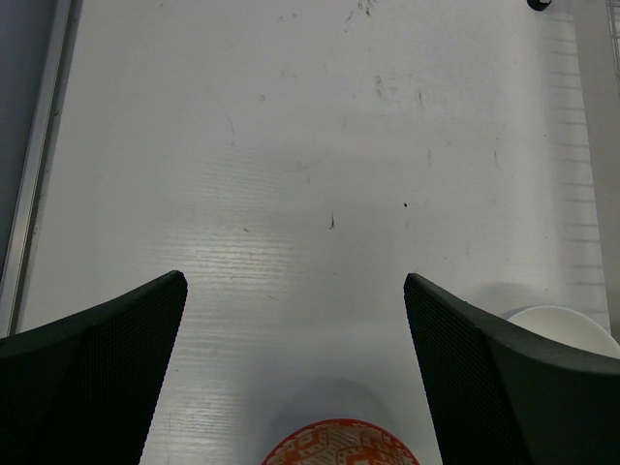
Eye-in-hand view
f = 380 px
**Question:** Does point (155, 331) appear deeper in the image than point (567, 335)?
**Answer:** no

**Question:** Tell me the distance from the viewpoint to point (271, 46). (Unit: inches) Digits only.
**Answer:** 13

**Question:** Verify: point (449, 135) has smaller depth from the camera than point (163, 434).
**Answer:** no

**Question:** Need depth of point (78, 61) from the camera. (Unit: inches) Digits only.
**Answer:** 12

